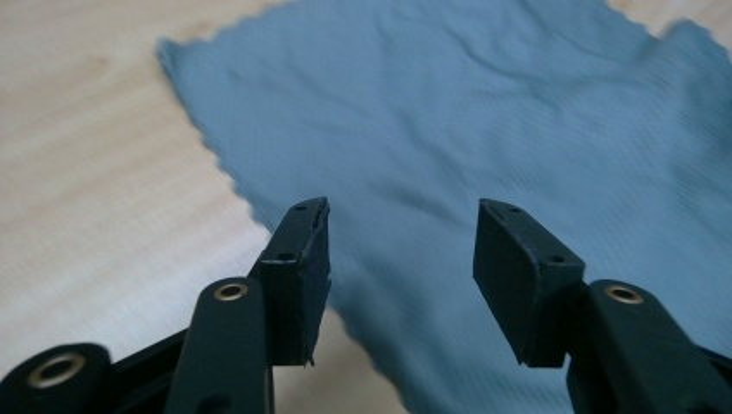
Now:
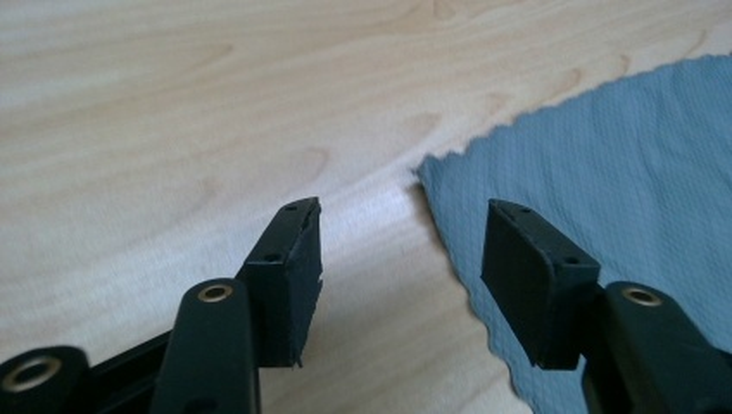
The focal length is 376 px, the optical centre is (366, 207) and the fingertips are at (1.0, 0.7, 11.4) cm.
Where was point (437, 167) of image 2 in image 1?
[180, 53]
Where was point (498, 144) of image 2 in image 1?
[246, 36]
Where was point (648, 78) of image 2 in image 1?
out of view
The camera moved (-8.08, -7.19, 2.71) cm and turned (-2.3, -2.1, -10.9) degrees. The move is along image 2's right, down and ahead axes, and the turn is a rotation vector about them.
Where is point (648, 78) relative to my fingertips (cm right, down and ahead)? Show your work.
In image 1: out of view, so can't triangulate
Estimated depth ≈ 18.8 cm
Right of the camera ≈ 14.3 cm
Down from the camera ≈ -6.5 cm
Offset = (right, down, depth) - fingertips = (14.3, -6.5, 18.8) - (1.0, 0.7, 11.4) = (13.3, -7.2, 7.4) cm
Between the fingers? no
